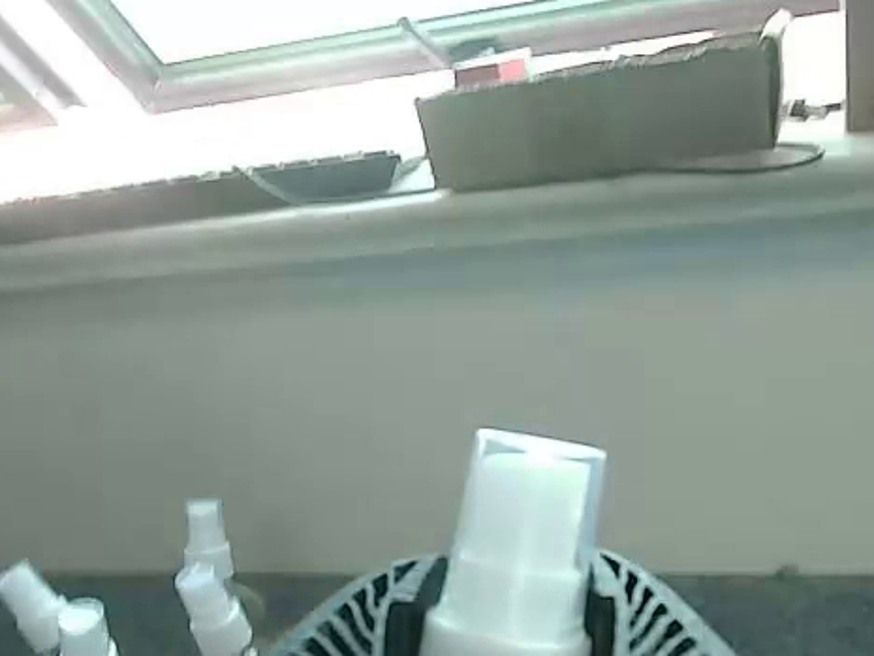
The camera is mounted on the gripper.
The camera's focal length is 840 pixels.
Q: Laying a cloth over one half of the frame, right or left, which half leaves the part of the cardboard box at column 630, row 115 uncovered?
A: left
Q: To move the cardboard box at column 630, row 115 to the centre of the picture, should it be slid right or left?
A: left
